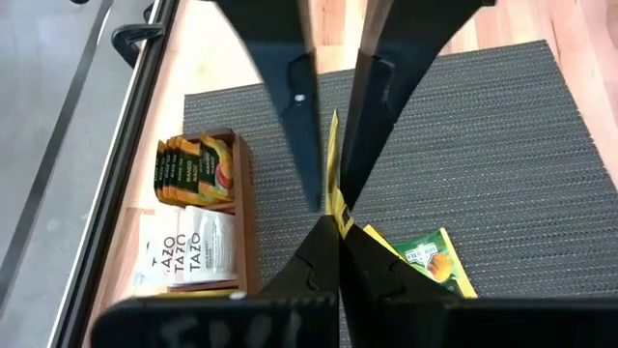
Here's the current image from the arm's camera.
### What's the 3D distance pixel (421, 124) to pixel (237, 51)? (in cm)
28.0 centimeters

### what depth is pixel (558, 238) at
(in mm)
315 millimeters

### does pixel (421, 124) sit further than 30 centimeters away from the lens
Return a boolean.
true

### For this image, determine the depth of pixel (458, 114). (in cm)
37.5 centimeters

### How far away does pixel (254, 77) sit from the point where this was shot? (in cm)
43.5 centimeters

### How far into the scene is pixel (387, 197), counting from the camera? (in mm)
352 millimeters

